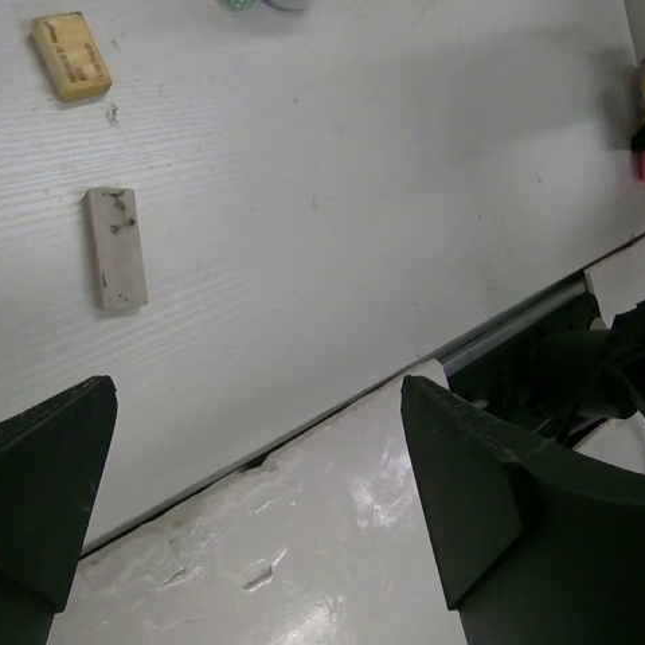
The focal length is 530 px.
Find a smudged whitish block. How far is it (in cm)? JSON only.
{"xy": [112, 207], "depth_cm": 23.4}
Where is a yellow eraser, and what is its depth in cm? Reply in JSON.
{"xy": [78, 73], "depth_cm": 22.9}
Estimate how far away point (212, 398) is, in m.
0.268
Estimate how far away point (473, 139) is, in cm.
38.8
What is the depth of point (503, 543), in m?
0.084
